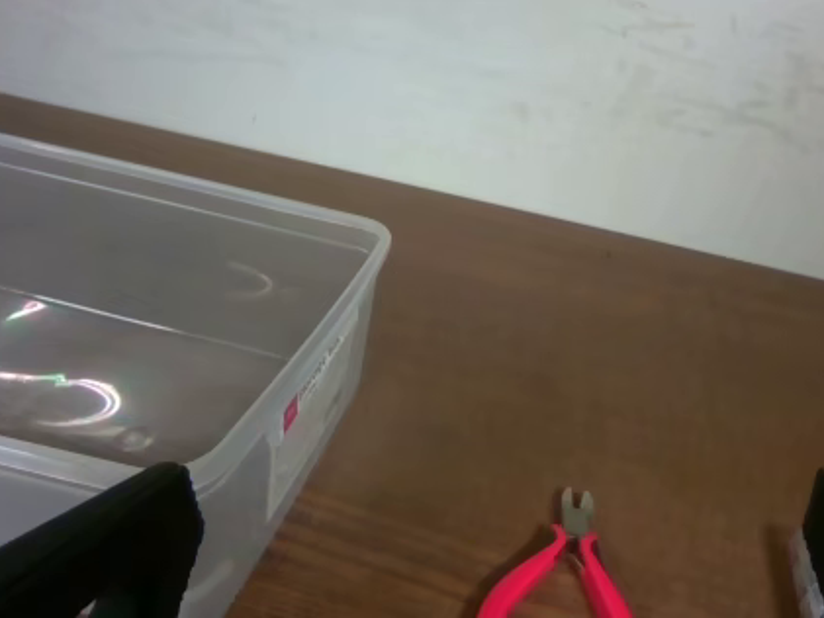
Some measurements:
Question: Compute the up-down displacement of the pliers at (574,542) from the gripper's pointing axis in the tool frame.
Answer: down 169 mm

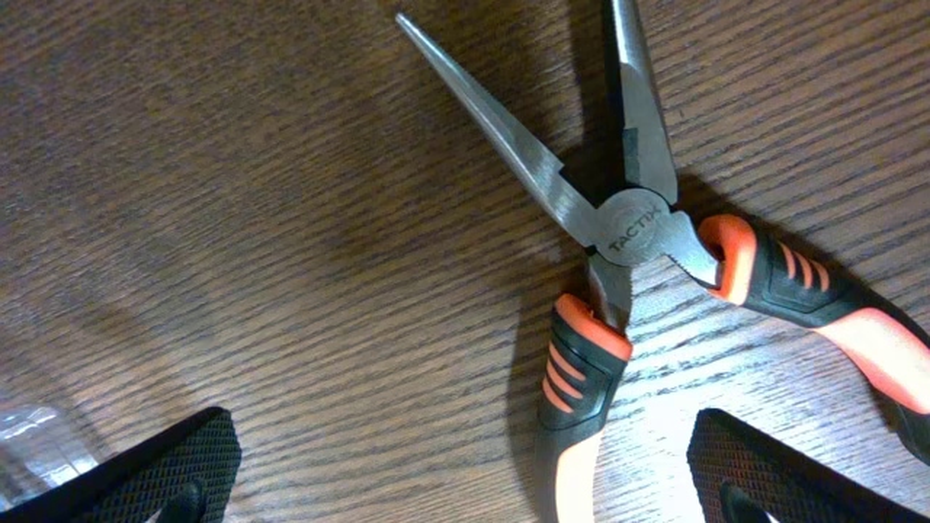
Question: Compute the up-down displacement of the pliers at (753,273) from the gripper's pointing axis in the tool frame.
Answer: up 30 mm

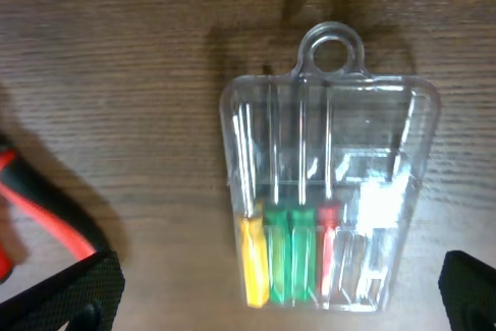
Question: Compute the up-down displacement of the case at (328,131) from the gripper's pointing axis in the tool frame.
Answer: up 21 mm

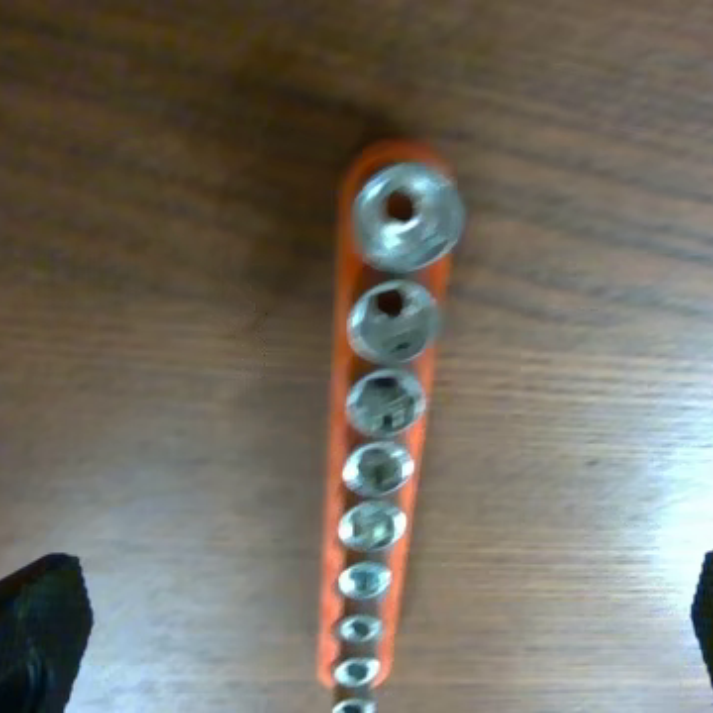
Question: Compute the up-down displacement of the orange socket rail at (361,276) from the gripper's pointing axis in the tool frame.
Answer: up 40 mm

